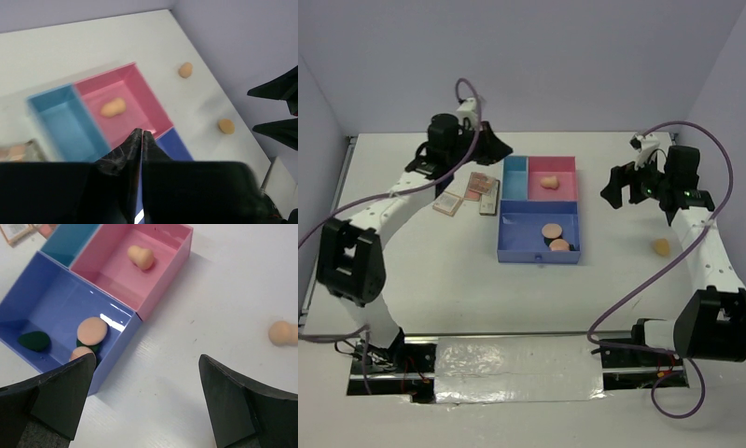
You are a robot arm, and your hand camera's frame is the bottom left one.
Measured across, the stored sponge near <141, 257> comes to 5.5 cm.
A straight line from the stored sponge near <141, 257> to the dark green disc near <33, 341> would be 26.1 cm long.
